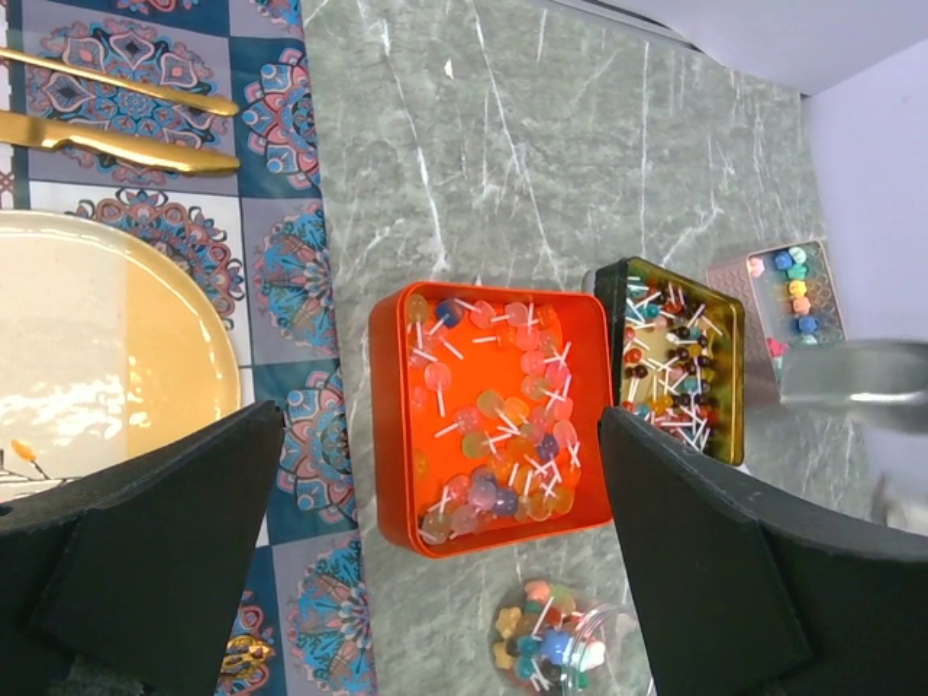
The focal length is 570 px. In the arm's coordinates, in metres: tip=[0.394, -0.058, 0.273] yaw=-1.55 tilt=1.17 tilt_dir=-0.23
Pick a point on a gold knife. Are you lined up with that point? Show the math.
Gold knife: at (31, 131)
Spot straight below the gripper: (252, 452)
Gap right in the image ~ -0.141 m
Gap up in the image ~ 0.177 m
Image right, in the arm's axes = (cos(yaw), sin(yaw)) = (cos(-1.55), sin(-1.55)) = (0.021, -1.000)
Image up, in the arm's axes = (-sin(yaw), cos(yaw)) = (1.000, 0.021)
Move = gap right * image right + gap up * image up = -0.141 * (0.021, -1.000) + 0.177 * (1.000, 0.021) = (0.174, 0.145) m
Goal = tip + move = (0.394, -0.058) + (0.174, 0.145) = (0.568, 0.087) m
Length of the move = sqrt(0.174**2 + 0.145**2) = 0.226 m
Lined up (within 0.02 m)? 0.226 >= 0.02, so no
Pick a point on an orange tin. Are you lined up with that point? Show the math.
Orange tin: at (408, 492)
Spot straight below the gripper: (252, 452)
Gap right in the image ~ 0.090 m
Gap up in the image ~ -0.024 m
Image right, in the arm's axes = (cos(yaw), sin(yaw)) = (cos(-1.55), sin(-1.55)) = (0.021, -1.000)
Image up, in the arm's axes = (-sin(yaw), cos(yaw)) = (1.000, 0.021)
Move = gap right * image right + gap up * image up = 0.090 * (0.021, -1.000) + (-0.024) * (1.000, 0.021) = (-0.022, -0.091) m
Goal = tip + move = (0.394, -0.058) + (-0.022, -0.091) = (0.372, -0.149) m
Length of the move = sqrt((-0.022)**2 + (-0.091)**2) = 0.094 m
Lined up (within 0.02 m)? 0.094 >= 0.02, so no
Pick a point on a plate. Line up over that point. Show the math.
Plate: at (118, 358)
Spot straight below the gripper: (252, 452)
Gap right in the image ~ -0.082 m
Gap up in the image ~ 0.050 m
Image right, in the arm's axes = (cos(yaw), sin(yaw)) = (cos(-1.55), sin(-1.55)) = (0.021, -1.000)
Image up, in the arm's axes = (-sin(yaw), cos(yaw)) = (1.000, 0.021)
Move = gap right * image right + gap up * image up = -0.082 * (0.021, -1.000) + 0.050 * (1.000, 0.021) = (0.048, 0.083) m
Goal = tip + move = (0.394, -0.058) + (0.048, 0.083) = (0.442, 0.025) m
Length of the move = sqrt(0.048**2 + 0.083**2) = 0.096 m
Lined up to begin with (within 0.02 m)? 0.096 >= 0.02, so no
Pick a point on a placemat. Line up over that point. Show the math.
Placemat: at (247, 232)
Spot straight below the gripper: (252, 452)
Gap right in the image ~ -0.018 m
Gap up in the image ~ 0.145 m
Image right, in the arm's axes = (cos(yaw), sin(yaw)) = (cos(-1.55), sin(-1.55)) = (0.021, -1.000)
Image up, in the arm's axes = (-sin(yaw), cos(yaw)) = (1.000, 0.021)
Move = gap right * image right + gap up * image up = -0.018 * (0.021, -1.000) + 0.145 * (1.000, 0.021) = (0.145, 0.021) m
Goal = tip + move = (0.394, -0.058) + (0.145, 0.021) = (0.539, -0.037) m
Length of the move = sqrt(0.145**2 + 0.021**2) = 0.147 m
Lined up to begin with (within 0.02 m)? 0.147 >= 0.02, so no
